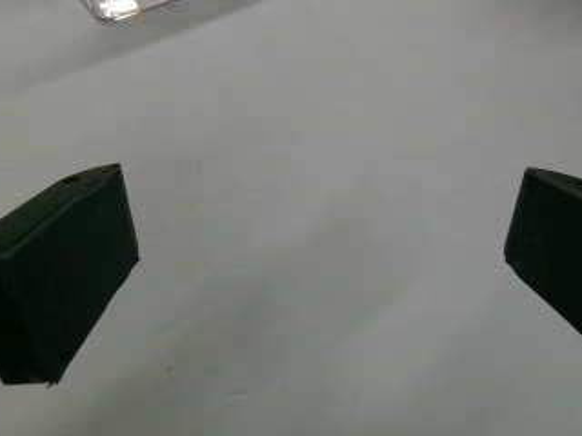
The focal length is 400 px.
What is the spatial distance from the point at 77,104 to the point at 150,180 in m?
0.057

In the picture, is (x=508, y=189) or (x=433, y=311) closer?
(x=433, y=311)

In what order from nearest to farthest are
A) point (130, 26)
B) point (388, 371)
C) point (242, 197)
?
point (388, 371), point (242, 197), point (130, 26)

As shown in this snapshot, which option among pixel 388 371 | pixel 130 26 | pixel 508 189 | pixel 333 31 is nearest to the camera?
pixel 388 371

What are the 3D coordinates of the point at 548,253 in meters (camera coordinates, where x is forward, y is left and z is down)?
(0.081, -0.054, 0.007)

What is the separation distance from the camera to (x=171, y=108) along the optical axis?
0.635 ft

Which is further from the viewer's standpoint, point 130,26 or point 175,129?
point 130,26

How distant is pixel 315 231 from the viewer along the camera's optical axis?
0.171 metres

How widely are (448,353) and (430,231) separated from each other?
5.4cm

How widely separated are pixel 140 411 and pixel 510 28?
30.7cm

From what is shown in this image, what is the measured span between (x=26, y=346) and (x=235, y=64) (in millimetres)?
184

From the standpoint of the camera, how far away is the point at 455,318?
6.28 inches

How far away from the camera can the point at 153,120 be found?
0.189 metres

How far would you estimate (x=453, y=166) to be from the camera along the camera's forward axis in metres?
0.199

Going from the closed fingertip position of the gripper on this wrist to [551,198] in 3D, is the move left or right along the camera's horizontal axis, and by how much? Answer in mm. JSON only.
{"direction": "right", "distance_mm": 47}

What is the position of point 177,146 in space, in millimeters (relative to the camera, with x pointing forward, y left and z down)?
(183, 52, -33)

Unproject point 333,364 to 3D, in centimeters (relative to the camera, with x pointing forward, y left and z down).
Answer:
(14.5, -1.6, 5.4)

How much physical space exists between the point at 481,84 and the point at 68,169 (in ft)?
0.740

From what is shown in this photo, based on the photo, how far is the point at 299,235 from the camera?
16.9 centimetres

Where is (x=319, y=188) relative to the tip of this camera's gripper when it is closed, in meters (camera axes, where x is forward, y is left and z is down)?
(0.074, -0.006, -0.009)

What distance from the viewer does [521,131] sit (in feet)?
0.712

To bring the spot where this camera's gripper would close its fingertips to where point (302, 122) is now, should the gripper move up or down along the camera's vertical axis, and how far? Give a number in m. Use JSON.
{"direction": "up", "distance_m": 0.044}

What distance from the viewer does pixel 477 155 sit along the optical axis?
204 millimetres

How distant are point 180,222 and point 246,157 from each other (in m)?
0.044

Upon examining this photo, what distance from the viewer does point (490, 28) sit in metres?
0.260

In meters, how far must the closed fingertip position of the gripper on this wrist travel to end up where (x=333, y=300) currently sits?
0.063

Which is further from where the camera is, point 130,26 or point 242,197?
point 130,26
